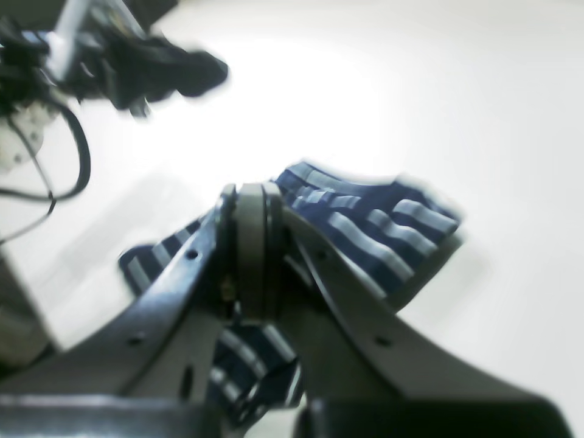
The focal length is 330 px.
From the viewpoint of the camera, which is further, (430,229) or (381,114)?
(381,114)

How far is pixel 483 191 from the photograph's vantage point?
31.4cm

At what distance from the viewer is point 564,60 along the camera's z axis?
38.1 cm

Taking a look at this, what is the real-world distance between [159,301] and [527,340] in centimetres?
26.4

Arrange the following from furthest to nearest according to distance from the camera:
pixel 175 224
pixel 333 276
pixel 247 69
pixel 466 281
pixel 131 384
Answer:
pixel 247 69 → pixel 175 224 → pixel 466 281 → pixel 333 276 → pixel 131 384

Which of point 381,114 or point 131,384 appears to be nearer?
point 131,384

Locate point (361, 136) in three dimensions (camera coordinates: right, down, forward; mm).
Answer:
(77, -94, 390)

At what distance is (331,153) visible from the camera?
38.6 cm

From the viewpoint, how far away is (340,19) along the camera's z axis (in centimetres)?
55.2

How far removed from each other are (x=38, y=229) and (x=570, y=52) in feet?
2.281

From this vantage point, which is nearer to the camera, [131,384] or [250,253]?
[131,384]

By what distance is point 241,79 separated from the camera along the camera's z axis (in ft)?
1.728

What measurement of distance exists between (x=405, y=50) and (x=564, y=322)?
36.7cm

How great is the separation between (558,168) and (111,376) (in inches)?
14.66

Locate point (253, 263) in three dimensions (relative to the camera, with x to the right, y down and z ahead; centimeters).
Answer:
(-1.1, 1.2, 9.3)

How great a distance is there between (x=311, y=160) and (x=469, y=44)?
249mm

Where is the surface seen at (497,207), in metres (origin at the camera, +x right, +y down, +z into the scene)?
(0.173, -0.010, 0.303)

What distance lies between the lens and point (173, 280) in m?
0.073

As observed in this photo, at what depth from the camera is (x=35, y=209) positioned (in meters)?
0.478

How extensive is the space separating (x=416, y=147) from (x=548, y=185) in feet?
0.374

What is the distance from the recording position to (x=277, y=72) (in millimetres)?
512

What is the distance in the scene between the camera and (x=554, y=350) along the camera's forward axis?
235 millimetres

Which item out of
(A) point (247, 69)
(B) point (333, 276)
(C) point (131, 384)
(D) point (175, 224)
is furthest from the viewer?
(A) point (247, 69)
